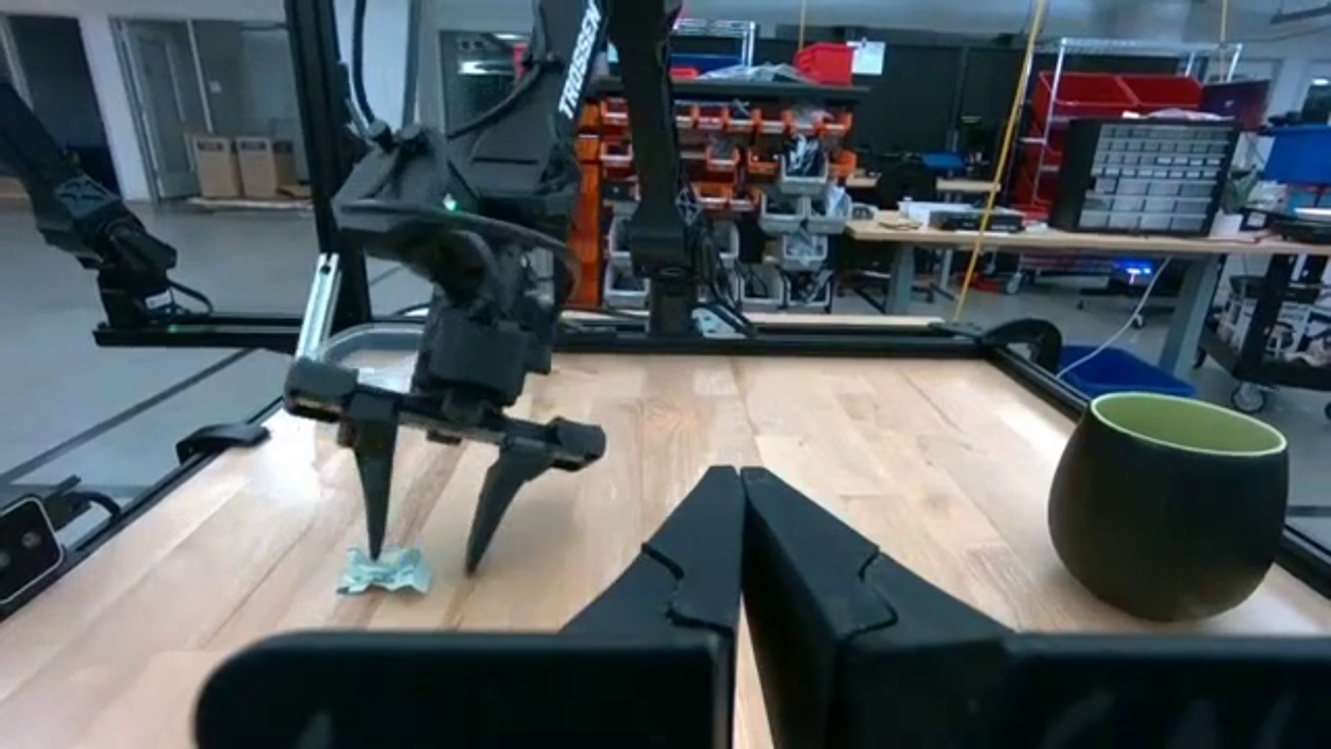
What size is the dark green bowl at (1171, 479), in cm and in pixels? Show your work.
Real size ≈ 12.3 cm
Edge pixels: (1140, 616), (1193, 402)
Apparent size = sqrt((1193 - 1140)^2 + (616 - 402)^2) = 220 px
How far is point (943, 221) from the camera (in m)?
2.370
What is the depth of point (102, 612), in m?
0.341
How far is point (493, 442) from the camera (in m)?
0.392
